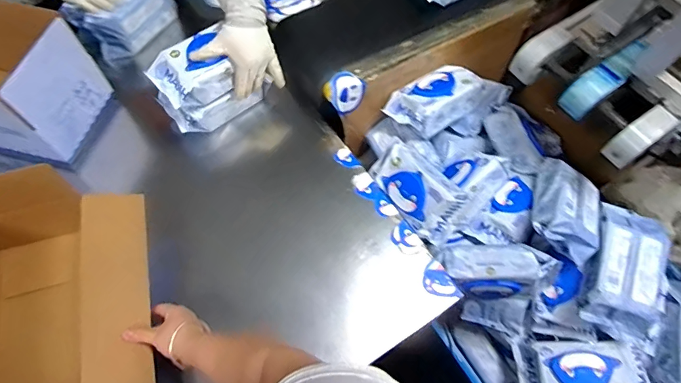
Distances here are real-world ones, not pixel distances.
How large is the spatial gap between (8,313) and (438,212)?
79.6cm

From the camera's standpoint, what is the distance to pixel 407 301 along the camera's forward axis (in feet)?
2.432

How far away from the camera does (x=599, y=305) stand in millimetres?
757

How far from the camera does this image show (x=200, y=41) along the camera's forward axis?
0.803 m

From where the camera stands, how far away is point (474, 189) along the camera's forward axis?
0.863m

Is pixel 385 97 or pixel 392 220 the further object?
pixel 385 97

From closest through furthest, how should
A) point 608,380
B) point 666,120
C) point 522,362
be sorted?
point 666,120, point 608,380, point 522,362

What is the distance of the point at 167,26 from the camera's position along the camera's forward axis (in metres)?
1.066

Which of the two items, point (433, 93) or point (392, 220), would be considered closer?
point (392, 220)

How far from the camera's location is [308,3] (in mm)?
947

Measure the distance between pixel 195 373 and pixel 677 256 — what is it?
1691 mm

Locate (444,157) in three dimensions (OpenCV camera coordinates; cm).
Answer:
(22.7, -7.5, 92.5)

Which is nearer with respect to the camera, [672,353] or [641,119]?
[641,119]

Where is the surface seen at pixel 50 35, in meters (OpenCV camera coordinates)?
(-0.501, -0.270, 0.732)

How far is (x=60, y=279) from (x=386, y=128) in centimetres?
73.0

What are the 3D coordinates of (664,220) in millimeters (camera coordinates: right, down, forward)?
(1205, 106, 1575)

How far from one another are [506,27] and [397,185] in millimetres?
522

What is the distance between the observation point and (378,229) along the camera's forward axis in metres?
0.802

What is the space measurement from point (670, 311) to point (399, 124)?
662 mm

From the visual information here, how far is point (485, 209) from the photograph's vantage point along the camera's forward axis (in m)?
0.872

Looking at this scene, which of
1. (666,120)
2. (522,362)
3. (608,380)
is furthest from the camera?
(522,362)

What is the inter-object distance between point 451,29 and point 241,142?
0.527m

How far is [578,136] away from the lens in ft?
3.951
